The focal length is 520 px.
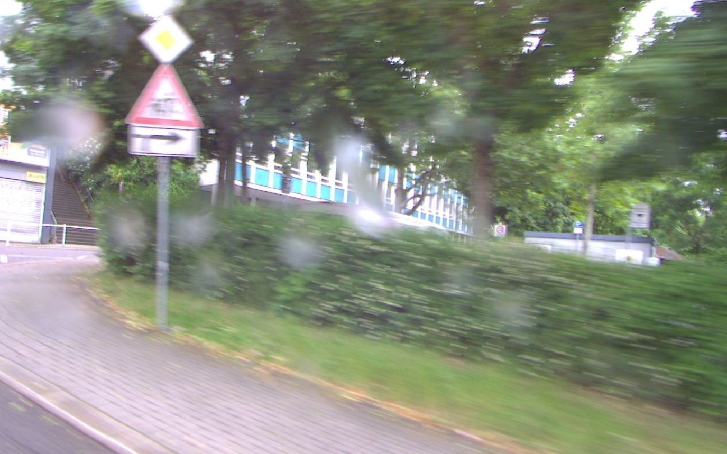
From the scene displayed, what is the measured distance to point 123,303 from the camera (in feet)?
25.2

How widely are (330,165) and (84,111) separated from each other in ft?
19.6

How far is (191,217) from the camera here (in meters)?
8.25

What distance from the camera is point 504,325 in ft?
19.5

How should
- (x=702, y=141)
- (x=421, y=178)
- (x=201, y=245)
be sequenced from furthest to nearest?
(x=421, y=178), (x=201, y=245), (x=702, y=141)

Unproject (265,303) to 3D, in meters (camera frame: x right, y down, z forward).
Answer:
(-1.42, 1.05, 7.40)

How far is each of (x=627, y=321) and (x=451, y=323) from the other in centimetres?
177

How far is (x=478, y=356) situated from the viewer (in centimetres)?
601

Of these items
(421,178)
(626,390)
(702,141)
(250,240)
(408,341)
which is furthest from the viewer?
(421,178)

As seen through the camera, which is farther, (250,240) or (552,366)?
(250,240)

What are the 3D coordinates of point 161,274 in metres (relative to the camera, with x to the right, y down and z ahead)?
(-3.55, 0.79, 8.88)

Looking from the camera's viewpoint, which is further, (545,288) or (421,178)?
(421,178)

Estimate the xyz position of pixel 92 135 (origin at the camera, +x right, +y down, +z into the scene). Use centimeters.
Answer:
(-456, -149, 853)

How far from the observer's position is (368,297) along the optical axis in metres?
6.54

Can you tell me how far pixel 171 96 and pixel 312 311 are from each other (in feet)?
10.5

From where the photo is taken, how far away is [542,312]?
219 inches

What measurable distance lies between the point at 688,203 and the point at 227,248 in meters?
26.5

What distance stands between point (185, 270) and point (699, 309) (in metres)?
6.95

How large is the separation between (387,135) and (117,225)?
5368 mm

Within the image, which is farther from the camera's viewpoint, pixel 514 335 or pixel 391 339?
pixel 391 339

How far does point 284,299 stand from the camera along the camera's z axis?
23.1ft

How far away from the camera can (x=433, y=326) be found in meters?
6.25

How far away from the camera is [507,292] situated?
5728mm
